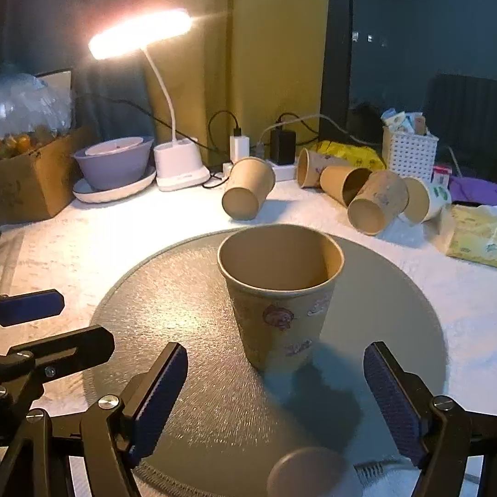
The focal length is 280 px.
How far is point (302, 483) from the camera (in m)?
0.120
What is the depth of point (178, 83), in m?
0.427
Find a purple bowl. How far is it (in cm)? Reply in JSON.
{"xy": [114, 170], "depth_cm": 42.5}
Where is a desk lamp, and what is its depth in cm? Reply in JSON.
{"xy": [181, 168], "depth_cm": 51.0}
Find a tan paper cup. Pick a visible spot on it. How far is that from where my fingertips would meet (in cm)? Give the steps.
Where the fingertips would meet: at (278, 347), depth ≈ 12.9 cm
Tan paper cup: at (252, 178), depth ≈ 37.4 cm
Forward = object depth − fingertip depth = 37.4 − 12.9 = 24.5 cm
Right of the fingertips ≈ -3.3 cm
Down from the fingertips ≈ -16.0 cm
Total distance = √(forward² + right² + down²) = √(24.5² + (-3.3)² + (-16.0)²) = 29.4 cm
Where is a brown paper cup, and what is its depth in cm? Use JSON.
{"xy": [383, 197], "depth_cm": 33.5}
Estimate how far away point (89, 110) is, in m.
0.468
